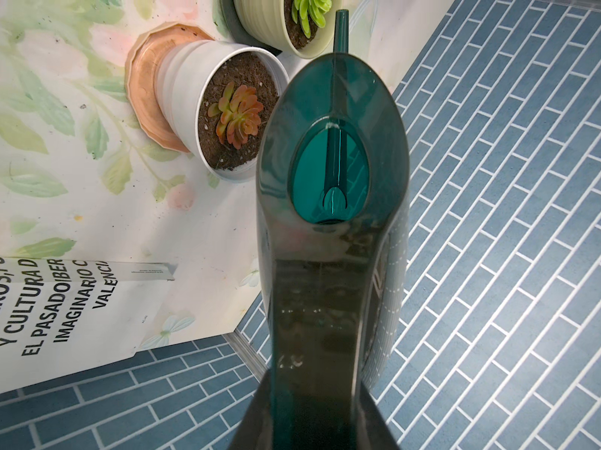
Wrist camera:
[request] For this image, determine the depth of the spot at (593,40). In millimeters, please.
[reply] ~594 millimetres
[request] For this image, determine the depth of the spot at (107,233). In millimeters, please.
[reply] ~350 millimetres
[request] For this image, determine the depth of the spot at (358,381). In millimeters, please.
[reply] ~61 millimetres
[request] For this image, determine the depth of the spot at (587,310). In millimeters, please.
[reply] ~500 millimetres
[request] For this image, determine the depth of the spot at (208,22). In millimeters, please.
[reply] ~310 millimetres
